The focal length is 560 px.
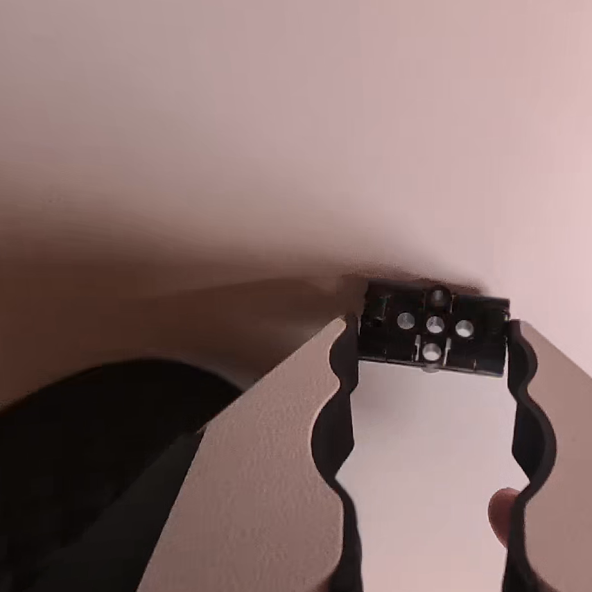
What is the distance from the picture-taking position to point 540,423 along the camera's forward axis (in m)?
0.089

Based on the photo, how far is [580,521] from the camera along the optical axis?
0.067m

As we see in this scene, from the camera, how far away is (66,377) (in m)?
0.193

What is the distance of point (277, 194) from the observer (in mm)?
162

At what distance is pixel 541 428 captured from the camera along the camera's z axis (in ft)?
0.288

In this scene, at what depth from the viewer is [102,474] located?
18.1cm

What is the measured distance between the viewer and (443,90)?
144 mm

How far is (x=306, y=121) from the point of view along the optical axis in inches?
6.08

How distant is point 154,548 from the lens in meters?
0.077
